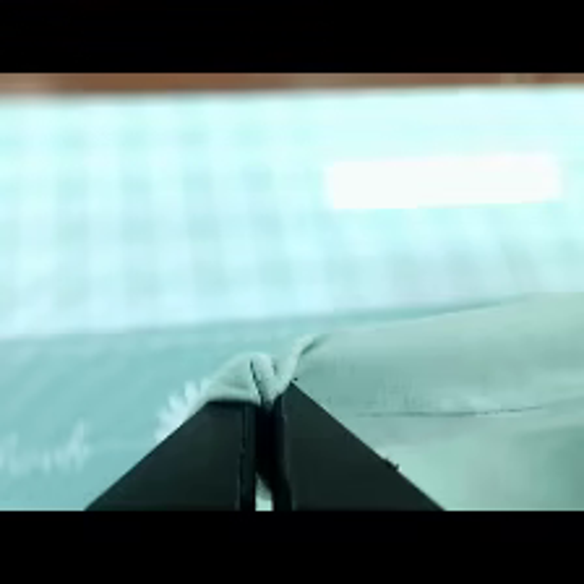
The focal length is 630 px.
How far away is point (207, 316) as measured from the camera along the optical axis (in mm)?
677

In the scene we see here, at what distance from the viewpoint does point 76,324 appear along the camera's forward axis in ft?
2.155

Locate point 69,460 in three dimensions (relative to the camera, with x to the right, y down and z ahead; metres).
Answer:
(-0.192, 0.150, 0.593)

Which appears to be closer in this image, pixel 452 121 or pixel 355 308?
pixel 355 308

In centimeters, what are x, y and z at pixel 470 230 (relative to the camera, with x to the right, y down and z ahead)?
(24.6, -8.9, 77.5)

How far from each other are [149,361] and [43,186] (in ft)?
0.848

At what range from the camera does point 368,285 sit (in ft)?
2.367

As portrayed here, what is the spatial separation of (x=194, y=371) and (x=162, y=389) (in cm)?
3.7

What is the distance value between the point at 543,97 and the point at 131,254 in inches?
24.99

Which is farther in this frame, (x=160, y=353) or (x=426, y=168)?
(x=426, y=168)

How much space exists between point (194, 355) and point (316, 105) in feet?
1.323

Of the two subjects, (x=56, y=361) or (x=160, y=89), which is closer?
(x=56, y=361)

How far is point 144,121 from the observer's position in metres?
0.798

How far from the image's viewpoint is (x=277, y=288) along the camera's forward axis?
705 millimetres

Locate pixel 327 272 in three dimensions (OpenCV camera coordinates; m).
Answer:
(0.063, -0.034, 0.723)

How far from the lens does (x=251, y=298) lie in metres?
0.695

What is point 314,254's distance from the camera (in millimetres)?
733

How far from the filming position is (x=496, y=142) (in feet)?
2.799

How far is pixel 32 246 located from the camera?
2.280ft

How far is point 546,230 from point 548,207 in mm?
39

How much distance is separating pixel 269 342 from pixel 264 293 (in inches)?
2.37
